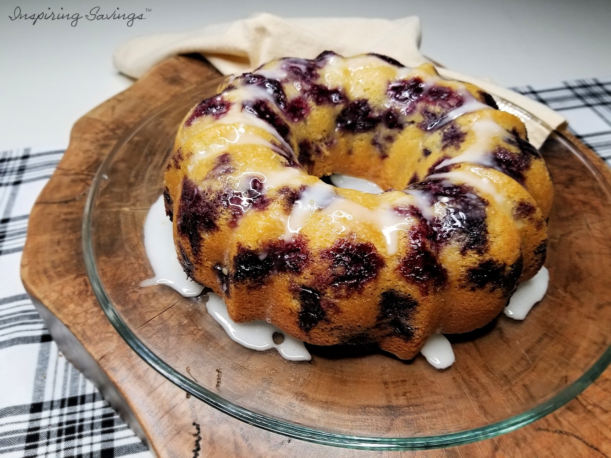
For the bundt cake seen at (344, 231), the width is 0.233 metres.
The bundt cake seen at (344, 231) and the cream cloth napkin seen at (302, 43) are 0.303 metres apart.
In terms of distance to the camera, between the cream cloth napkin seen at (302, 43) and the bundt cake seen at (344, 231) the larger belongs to the cream cloth napkin.
